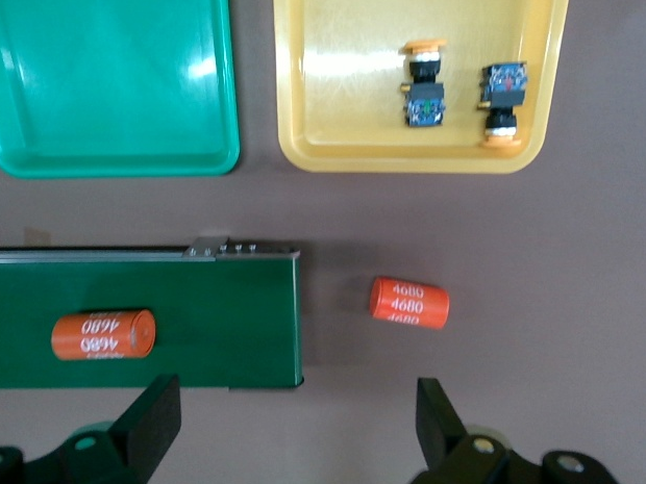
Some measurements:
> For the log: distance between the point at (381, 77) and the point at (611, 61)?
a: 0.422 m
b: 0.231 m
b
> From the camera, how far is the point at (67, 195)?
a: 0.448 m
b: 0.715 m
a
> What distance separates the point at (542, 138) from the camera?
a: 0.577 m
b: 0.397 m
b
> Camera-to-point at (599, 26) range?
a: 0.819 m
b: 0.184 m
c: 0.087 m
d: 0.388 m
d
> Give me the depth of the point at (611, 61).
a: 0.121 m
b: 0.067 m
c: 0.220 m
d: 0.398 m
d
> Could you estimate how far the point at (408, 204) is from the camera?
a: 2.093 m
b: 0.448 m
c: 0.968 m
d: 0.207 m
b
